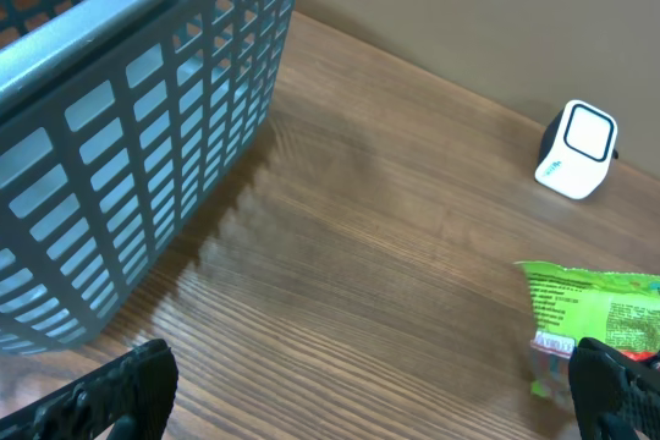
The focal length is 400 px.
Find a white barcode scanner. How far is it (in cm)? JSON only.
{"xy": [578, 138], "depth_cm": 57.8}
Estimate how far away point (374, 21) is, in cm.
65.5
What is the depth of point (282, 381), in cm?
35.4
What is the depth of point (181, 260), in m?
0.387
